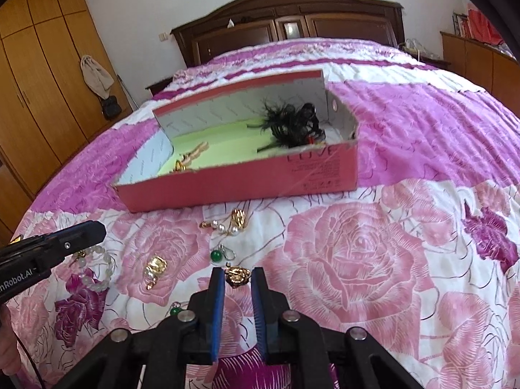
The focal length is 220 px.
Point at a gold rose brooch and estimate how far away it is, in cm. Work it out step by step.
Position in the image: (237, 276)
Opposite edges: (232, 287), (239, 266)
Size in the image = √((239 - 232)² + (287 - 266)²) = 22 px
True size ≈ 1.3 cm
Distance = focal length × true size / size in the image = 220 × 1.3 / 22 = 13.0 cm
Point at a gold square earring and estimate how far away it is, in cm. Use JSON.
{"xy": [154, 269], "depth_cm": 19.4}
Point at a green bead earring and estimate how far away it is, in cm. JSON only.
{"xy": [221, 254], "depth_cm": 18.3}
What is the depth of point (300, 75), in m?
0.237
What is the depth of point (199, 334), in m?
0.067
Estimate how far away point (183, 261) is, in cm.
19.1
